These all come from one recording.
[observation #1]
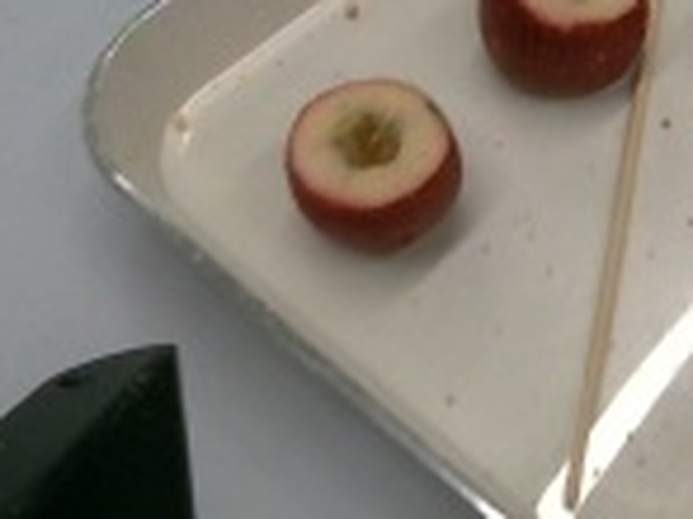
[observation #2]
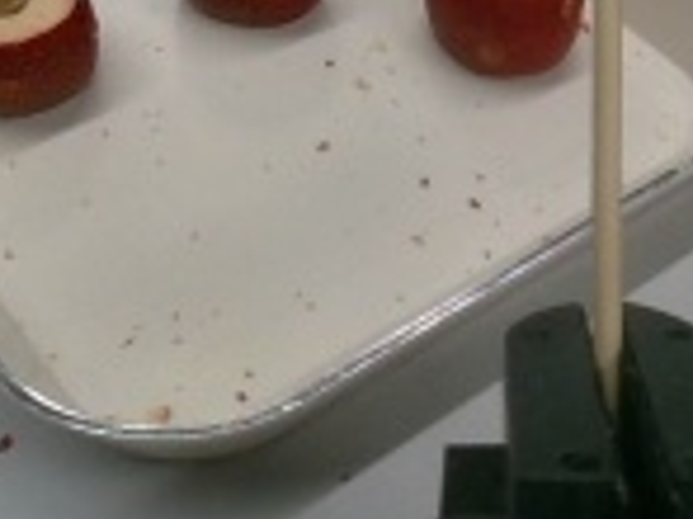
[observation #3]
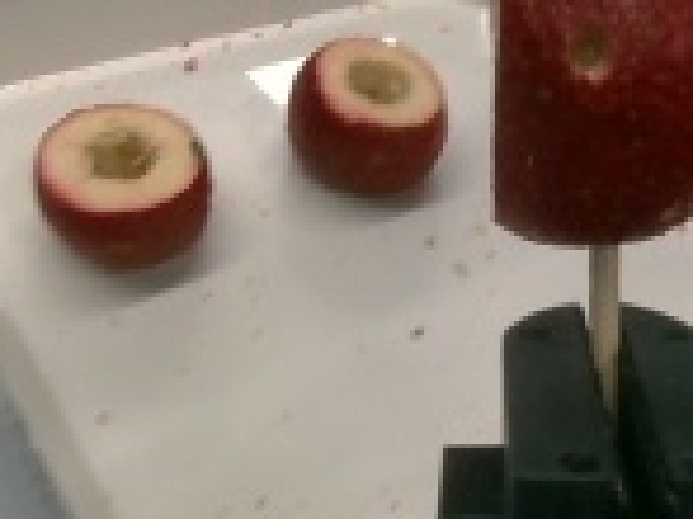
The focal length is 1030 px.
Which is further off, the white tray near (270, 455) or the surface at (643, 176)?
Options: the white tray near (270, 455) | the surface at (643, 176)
the white tray near (270, 455)
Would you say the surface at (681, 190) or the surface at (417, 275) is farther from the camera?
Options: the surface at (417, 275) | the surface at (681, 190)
the surface at (417, 275)
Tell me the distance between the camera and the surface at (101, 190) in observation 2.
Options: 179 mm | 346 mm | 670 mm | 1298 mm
179 mm
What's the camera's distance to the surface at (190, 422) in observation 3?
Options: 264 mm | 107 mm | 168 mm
168 mm
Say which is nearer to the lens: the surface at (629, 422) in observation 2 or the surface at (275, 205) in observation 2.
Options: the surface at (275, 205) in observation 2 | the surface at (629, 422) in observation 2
the surface at (629, 422) in observation 2
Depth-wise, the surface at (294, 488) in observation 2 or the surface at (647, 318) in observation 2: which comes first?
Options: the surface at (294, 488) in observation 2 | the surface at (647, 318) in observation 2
the surface at (647, 318) in observation 2
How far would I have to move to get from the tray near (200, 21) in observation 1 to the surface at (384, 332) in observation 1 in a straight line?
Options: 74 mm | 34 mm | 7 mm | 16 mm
74 mm
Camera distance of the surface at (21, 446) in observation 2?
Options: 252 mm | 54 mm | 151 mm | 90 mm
151 mm
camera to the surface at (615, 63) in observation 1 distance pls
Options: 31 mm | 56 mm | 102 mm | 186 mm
186 mm
